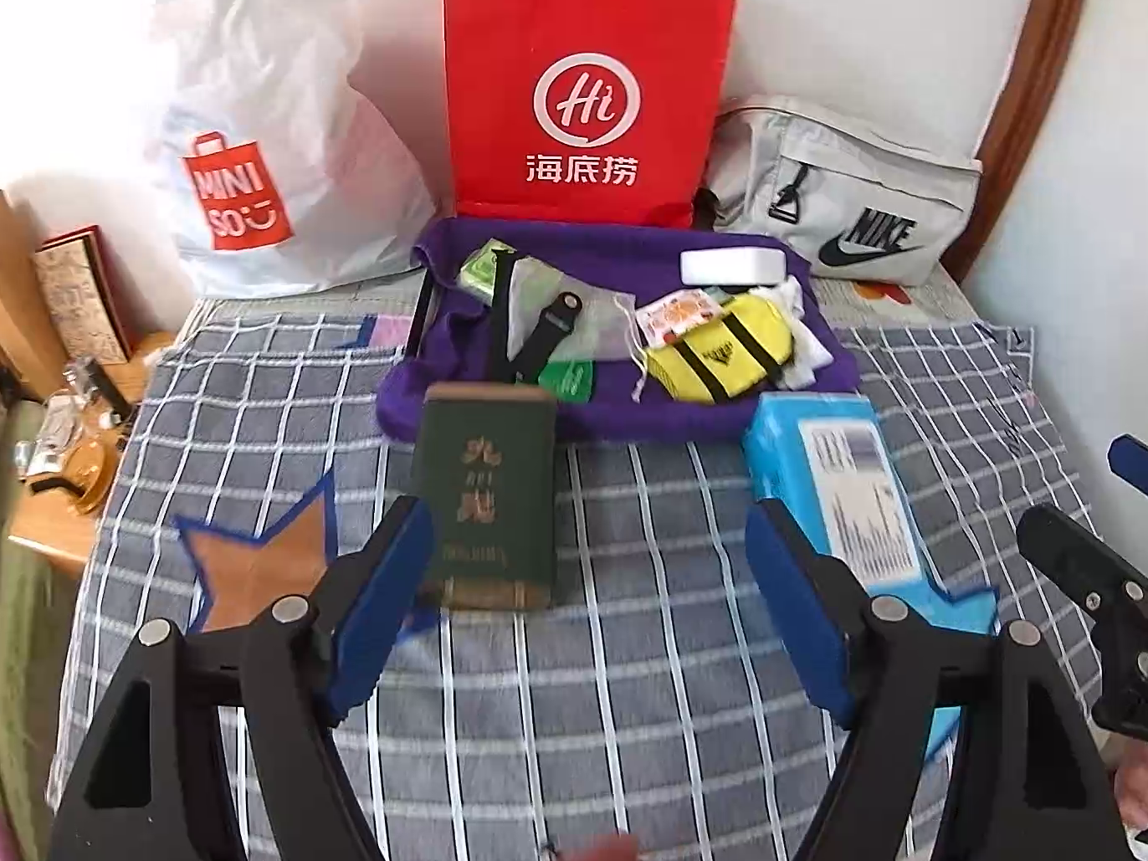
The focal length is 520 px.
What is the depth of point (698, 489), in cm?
33.5
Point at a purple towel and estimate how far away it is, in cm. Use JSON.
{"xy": [615, 414], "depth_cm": 33.1}
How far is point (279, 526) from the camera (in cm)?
28.0
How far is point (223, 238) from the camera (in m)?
0.331
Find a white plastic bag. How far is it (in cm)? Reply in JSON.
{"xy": [262, 142], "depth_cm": 27.4}
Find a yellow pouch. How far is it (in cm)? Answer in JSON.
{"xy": [720, 355], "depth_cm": 38.2}
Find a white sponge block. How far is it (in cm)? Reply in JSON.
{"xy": [730, 269], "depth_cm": 40.4}
